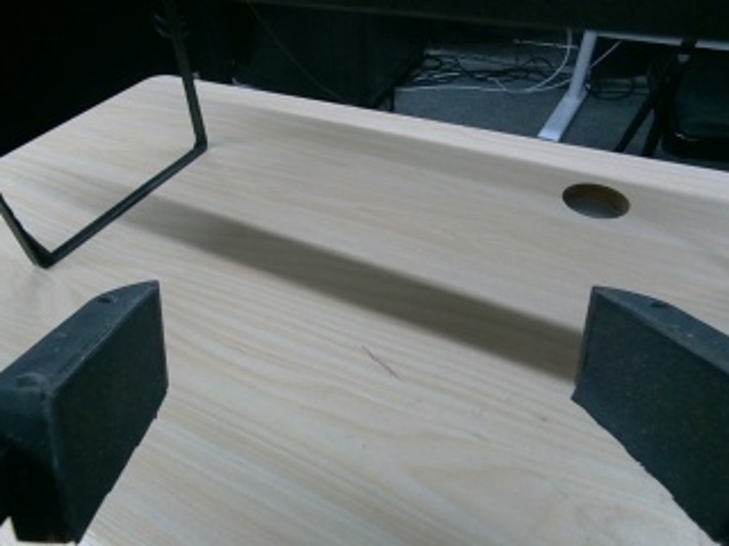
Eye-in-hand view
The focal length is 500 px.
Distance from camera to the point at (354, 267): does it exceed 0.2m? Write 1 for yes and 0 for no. 1
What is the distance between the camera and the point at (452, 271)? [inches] 13.9in
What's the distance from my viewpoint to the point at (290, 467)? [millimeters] 248mm
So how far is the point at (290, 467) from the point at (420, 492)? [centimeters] 6.5cm
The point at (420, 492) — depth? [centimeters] 23.9cm
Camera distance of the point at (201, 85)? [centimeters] 60.2cm
